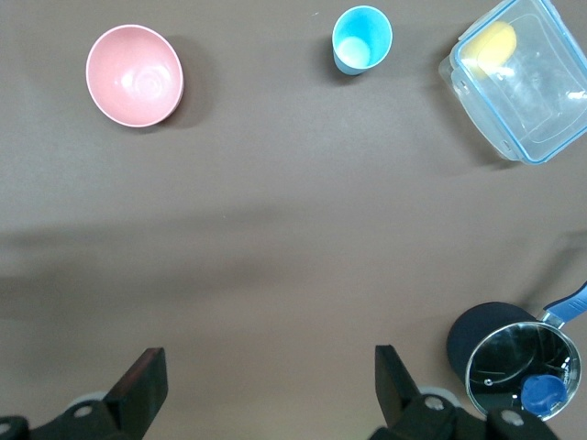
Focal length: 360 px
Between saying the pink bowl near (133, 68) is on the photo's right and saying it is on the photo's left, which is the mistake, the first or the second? the first
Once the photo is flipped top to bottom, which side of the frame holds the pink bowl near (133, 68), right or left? left
